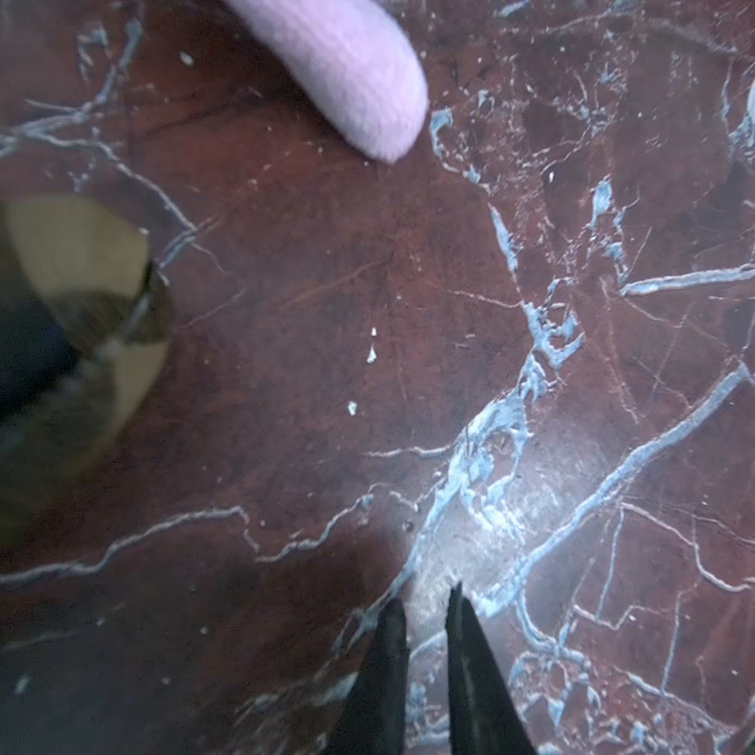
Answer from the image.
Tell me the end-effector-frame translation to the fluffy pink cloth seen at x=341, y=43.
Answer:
The fluffy pink cloth is 22 mm to the left, 110 mm up and 69 mm forward.
